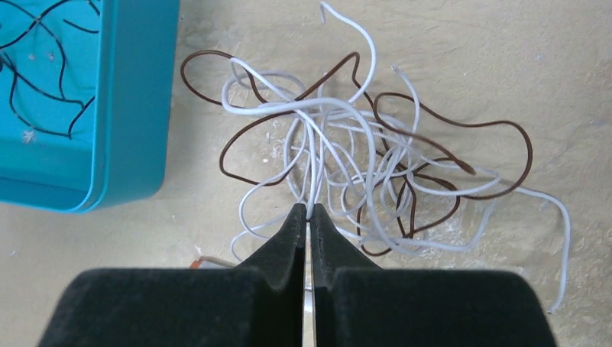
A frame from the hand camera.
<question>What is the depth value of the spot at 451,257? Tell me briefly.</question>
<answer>The camera sees the spot at 451,257 at a depth of 202 mm.</answer>
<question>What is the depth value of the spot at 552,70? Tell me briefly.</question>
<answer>The camera sees the spot at 552,70 at a depth of 185 mm.</answer>
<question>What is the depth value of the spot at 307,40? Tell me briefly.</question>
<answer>The camera sees the spot at 307,40 at a depth of 207 mm.</answer>
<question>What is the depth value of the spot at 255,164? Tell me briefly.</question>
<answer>The camera sees the spot at 255,164 at a depth of 219 mm.</answer>
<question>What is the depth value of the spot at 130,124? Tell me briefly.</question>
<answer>The camera sees the spot at 130,124 at a depth of 191 mm.</answer>
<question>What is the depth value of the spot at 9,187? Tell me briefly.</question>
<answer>The camera sees the spot at 9,187 at a depth of 223 mm.</answer>
